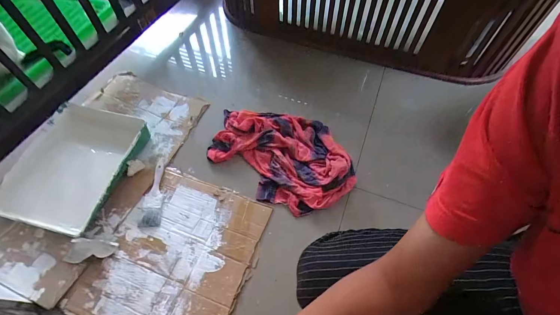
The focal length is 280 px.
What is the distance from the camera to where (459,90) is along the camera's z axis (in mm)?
998

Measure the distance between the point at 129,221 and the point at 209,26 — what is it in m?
1.118

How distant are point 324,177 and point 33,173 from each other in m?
0.780

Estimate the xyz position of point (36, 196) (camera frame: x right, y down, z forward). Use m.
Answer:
(-0.640, 0.102, 0.732)

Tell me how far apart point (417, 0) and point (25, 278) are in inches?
49.71

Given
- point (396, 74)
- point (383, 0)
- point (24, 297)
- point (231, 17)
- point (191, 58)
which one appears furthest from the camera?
point (191, 58)

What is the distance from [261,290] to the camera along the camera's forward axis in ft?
2.079

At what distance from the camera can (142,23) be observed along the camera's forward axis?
123.6cm

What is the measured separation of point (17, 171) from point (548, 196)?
1.020 meters

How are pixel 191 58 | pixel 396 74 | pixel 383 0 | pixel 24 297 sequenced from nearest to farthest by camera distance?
pixel 24 297 < pixel 383 0 < pixel 396 74 < pixel 191 58

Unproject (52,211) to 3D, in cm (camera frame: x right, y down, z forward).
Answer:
(-60.7, 14.3, 74.1)

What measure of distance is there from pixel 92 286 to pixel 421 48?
118.5cm

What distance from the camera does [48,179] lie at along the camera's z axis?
75.3 centimetres

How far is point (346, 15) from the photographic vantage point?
0.968 metres

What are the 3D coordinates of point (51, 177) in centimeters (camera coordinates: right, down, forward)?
(-62.2, 5.5, 75.9)

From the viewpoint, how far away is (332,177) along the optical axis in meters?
0.746

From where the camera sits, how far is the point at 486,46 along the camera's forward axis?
87.1cm

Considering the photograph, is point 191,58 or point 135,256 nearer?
point 135,256

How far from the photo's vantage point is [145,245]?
688 millimetres

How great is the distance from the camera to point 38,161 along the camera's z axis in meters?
0.755

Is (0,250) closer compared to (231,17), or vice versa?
(0,250)

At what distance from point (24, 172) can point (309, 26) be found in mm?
998

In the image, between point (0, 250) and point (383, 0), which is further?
point (383, 0)
